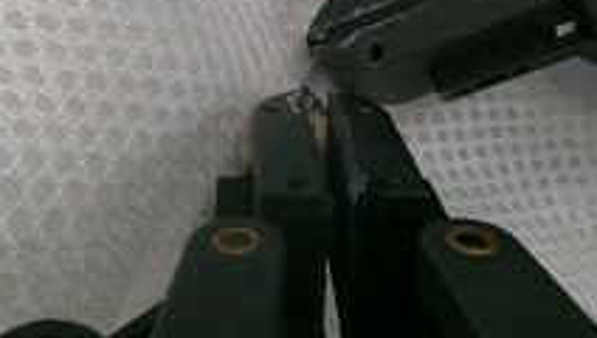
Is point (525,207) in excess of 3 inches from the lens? yes
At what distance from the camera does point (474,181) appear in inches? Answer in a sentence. Point (474,181) sits about 5.7 inches away.
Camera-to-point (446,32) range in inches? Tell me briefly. Somewhere near 4.6 inches.
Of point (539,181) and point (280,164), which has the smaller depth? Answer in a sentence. The closer one is point (280,164).
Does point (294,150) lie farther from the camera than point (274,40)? no
